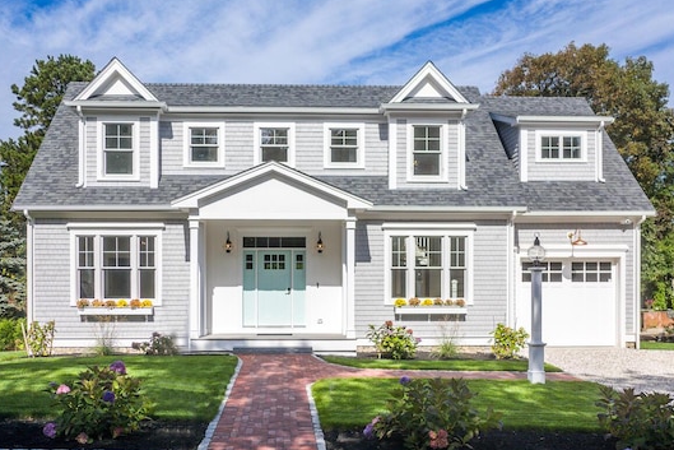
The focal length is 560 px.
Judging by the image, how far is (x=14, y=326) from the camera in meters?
17.1

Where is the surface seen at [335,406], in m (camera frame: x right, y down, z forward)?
(-0.02, 2.63, 8.10)

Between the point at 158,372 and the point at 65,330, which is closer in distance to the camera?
the point at 158,372

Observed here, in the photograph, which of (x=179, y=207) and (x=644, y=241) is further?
(x=644, y=241)

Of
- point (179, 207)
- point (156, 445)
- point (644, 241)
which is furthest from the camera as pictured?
point (644, 241)

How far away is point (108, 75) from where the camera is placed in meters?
15.2

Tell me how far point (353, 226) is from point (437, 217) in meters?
2.35

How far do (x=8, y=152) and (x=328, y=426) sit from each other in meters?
23.5

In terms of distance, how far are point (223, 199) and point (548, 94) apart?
2286 centimetres

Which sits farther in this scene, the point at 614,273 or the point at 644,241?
the point at 644,241

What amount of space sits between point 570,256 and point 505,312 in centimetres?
247

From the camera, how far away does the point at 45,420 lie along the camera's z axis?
7263 millimetres

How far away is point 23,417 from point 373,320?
865 centimetres

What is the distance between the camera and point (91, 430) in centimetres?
641

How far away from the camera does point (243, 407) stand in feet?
27.2

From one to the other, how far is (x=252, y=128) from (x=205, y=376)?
24.9ft

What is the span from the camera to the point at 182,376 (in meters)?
10.1

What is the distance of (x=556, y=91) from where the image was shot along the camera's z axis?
3062 cm

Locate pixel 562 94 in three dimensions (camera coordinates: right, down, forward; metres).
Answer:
(12.15, -6.99, 30.26)

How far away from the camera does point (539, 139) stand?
15.9 meters

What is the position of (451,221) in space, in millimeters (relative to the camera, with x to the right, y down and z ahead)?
(2989, -96, 14601)

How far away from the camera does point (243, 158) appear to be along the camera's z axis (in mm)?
15481

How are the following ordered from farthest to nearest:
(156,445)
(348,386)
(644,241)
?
(644,241)
(348,386)
(156,445)
